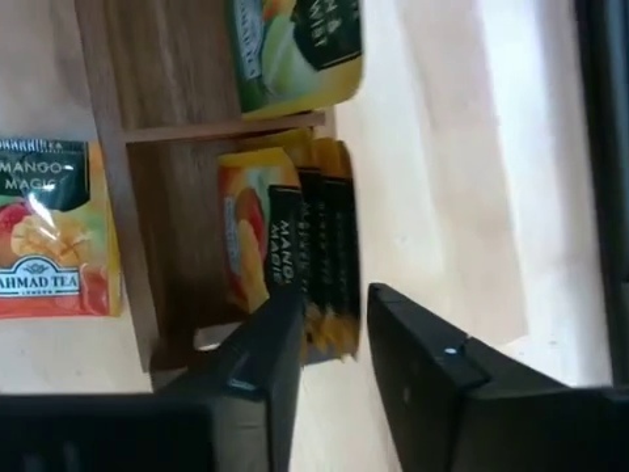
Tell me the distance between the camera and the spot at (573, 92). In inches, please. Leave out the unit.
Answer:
9.0
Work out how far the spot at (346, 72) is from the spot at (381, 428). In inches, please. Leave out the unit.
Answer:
7.5
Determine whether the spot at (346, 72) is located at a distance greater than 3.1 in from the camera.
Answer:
Yes
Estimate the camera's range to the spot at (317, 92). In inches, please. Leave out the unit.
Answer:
5.4
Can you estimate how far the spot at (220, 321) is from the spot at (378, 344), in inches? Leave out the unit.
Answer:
4.1
